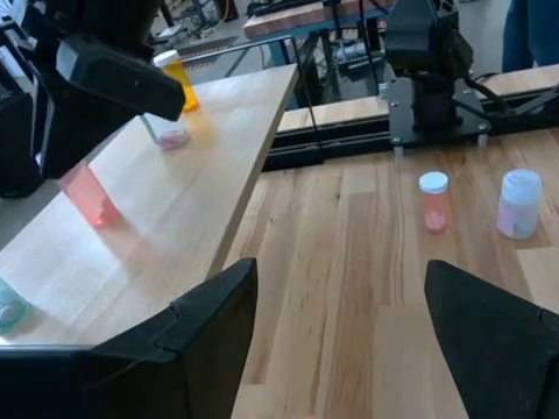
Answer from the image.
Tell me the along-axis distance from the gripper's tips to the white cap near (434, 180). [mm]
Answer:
Approximately 253mm.
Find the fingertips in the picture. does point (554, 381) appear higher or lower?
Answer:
In the picture, point (554, 381) appears lower than the fingertips.
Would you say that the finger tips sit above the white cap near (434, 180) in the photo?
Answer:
No.
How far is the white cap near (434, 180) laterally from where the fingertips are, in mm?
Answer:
About 104mm right.
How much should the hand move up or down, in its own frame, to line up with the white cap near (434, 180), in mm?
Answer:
Shift 39mm down.
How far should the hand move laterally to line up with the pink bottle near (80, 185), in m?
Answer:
For the pink bottle near (80, 185): 0.177m left.
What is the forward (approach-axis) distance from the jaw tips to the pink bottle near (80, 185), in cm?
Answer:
Something like 16.0cm.
